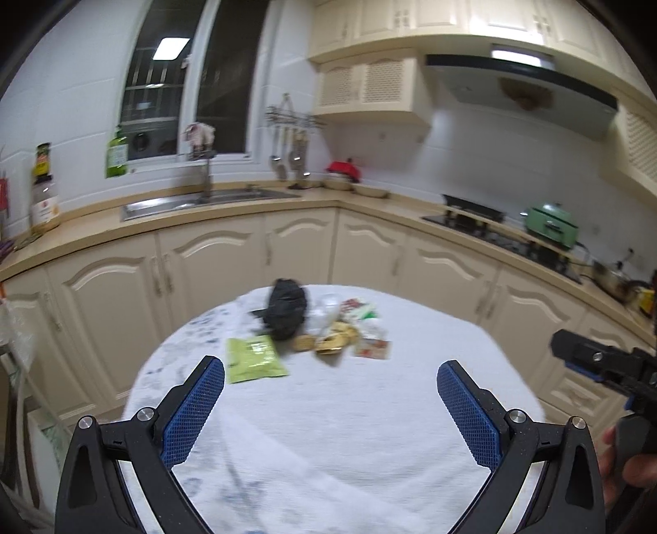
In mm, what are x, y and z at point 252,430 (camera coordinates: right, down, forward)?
(-76, 142, 222)

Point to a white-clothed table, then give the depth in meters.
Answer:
[349,411], 0.261 meters

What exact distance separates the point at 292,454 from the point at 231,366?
139 millimetres

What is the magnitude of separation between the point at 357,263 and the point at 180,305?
901 mm

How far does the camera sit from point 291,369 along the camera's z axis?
0.310m

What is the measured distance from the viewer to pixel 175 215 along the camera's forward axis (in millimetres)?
793

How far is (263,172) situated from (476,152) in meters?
1.361

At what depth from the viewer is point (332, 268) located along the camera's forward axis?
5.027 feet

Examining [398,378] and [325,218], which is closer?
[398,378]

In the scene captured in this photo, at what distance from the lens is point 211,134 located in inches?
42.08

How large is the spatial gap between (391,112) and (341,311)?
1406 millimetres

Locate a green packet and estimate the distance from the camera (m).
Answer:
[255, 357], 0.319 m

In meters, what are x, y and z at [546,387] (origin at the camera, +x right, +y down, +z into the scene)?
(0.942, 0.452, 0.798)

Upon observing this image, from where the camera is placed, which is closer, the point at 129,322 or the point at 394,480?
the point at 394,480

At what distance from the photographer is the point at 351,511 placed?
0.156 m

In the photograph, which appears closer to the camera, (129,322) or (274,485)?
(274,485)

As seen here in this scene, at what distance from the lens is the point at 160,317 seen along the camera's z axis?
877 mm

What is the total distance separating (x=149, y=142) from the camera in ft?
3.458

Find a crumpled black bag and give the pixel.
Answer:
(286, 307)

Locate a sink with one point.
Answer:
(205, 200)

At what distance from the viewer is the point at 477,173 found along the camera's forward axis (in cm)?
131.3
